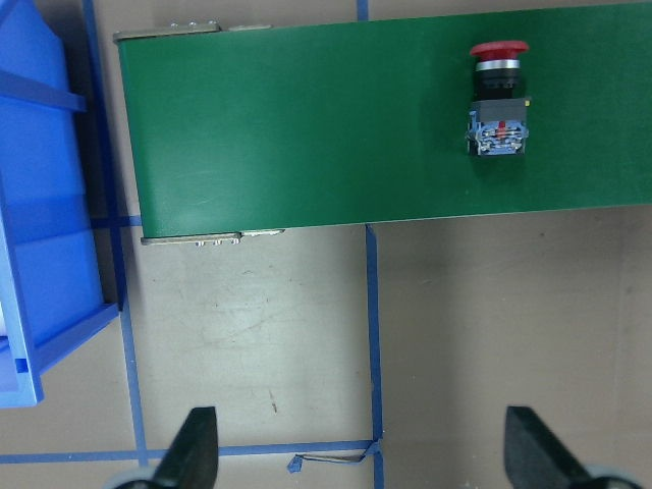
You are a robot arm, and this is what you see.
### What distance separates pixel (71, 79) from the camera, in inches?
About 16.6 inches

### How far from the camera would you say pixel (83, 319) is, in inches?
About 15.8 inches

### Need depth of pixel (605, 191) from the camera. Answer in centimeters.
About 36.8 centimeters

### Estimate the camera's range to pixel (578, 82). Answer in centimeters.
About 35.6 centimeters

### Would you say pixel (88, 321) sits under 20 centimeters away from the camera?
No

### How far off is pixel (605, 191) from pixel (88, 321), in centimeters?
About 43.6 centimeters

